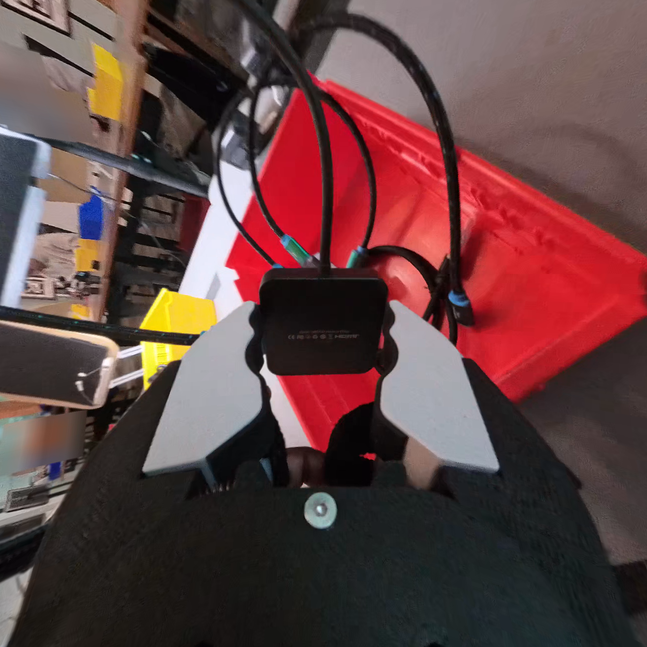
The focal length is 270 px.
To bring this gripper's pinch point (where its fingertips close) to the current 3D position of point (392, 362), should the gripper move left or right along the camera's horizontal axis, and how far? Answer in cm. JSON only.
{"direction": "right", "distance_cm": 2.5}

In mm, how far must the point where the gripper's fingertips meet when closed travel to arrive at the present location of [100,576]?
118

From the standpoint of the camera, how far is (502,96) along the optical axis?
0.734 ft

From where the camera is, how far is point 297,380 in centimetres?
26.1

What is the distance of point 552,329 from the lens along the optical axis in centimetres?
19.4

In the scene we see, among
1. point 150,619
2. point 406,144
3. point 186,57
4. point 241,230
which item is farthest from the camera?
point 186,57

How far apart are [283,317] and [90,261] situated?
2.524 m

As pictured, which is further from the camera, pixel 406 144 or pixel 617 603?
pixel 406 144

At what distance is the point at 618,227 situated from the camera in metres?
0.177

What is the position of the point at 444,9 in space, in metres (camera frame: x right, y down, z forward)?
(0.115, -0.299, 0.258)

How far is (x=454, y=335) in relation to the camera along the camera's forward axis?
22.7 centimetres

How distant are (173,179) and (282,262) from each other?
1.362 ft

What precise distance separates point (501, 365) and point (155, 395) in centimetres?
23.5

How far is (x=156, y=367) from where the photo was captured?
0.648 m

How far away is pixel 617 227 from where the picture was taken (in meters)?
0.177

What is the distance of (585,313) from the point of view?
18.2 centimetres

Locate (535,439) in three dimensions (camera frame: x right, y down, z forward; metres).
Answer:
(0.051, 0.028, 0.065)

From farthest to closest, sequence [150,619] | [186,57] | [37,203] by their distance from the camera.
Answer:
[186,57]
[37,203]
[150,619]

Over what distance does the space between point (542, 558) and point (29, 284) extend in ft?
13.066

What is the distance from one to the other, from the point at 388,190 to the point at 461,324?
0.164 m

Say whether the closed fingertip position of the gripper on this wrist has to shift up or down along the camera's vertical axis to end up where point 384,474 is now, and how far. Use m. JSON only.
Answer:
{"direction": "down", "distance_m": 0.042}

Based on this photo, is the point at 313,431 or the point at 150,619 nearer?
the point at 150,619

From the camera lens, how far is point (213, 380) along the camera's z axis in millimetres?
82

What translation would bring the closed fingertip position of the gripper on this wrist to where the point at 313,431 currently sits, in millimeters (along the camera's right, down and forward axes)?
(-7, 101, 85)

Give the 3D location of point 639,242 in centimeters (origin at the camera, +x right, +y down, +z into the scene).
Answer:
(19.8, -5.1, 17.0)

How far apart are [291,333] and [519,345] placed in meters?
0.180

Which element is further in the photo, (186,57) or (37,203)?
(186,57)
